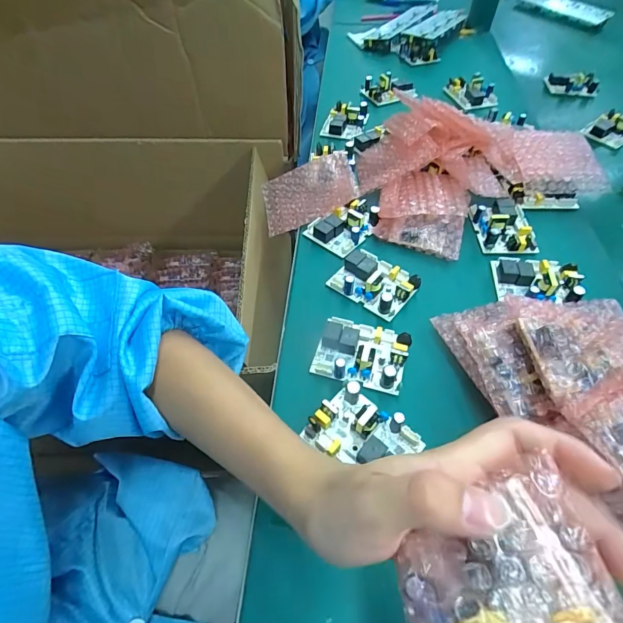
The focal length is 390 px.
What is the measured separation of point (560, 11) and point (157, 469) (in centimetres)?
129.2

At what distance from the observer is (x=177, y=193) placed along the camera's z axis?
684mm

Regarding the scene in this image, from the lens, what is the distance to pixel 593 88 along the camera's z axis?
704 mm

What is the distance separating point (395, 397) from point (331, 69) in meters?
0.913

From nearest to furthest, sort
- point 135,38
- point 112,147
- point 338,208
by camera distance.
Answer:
point 338,208 < point 135,38 < point 112,147

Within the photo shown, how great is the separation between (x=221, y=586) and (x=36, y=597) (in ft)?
0.504

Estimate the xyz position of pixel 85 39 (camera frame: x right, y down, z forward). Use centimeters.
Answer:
(-30.5, -36.5, 52.7)

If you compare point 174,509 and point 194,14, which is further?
point 194,14

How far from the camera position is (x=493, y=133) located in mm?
461

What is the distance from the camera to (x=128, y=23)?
0.512 m

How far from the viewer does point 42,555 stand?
0.948ft

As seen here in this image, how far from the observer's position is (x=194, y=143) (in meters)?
0.612

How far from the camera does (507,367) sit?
11.79 inches

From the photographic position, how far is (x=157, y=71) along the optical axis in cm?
57.8

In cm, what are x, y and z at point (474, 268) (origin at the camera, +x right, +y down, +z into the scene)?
(18.2, -4.8, 43.8)

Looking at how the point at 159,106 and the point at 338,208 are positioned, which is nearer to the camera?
the point at 338,208

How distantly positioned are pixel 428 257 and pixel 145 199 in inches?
20.21

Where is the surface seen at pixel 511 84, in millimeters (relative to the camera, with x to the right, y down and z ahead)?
(393, -447, 770)

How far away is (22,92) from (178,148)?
0.228m

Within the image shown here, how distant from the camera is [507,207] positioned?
0.471 m

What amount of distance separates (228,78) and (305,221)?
304 millimetres

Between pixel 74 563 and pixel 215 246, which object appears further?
pixel 215 246

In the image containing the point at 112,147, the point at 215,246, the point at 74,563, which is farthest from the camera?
the point at 215,246
